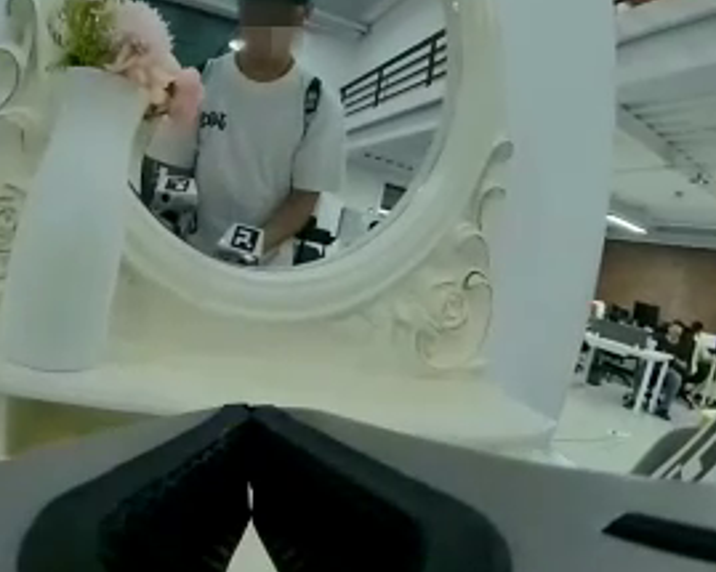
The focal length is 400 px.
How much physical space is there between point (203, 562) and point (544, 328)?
650mm

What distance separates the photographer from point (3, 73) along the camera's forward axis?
0.795 feet

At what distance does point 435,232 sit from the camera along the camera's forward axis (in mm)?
479

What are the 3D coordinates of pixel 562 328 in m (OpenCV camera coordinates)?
(0.341, 0.076, 0.680)

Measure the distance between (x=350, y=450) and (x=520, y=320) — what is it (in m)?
0.569

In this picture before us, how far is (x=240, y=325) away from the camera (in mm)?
400

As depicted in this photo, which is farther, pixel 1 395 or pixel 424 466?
pixel 1 395

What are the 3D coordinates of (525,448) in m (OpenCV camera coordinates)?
(0.187, 0.178, 0.446)

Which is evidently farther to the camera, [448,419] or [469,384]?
[469,384]

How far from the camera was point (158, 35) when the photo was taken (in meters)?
0.239

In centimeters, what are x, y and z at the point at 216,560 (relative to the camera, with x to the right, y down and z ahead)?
(-3.2, 7.3, 9.4)

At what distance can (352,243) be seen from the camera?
1.532 feet

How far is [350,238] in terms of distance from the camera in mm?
470

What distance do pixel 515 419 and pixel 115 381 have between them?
0.413 meters

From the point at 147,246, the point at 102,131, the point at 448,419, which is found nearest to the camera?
the point at 102,131

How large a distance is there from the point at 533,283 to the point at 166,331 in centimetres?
51.1

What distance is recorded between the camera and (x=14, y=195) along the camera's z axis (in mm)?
272

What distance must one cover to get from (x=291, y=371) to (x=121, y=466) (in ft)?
1.201

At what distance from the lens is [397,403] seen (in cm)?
42.9

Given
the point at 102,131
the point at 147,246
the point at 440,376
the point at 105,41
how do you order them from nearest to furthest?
the point at 105,41 < the point at 102,131 < the point at 147,246 < the point at 440,376

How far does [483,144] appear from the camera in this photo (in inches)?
19.26
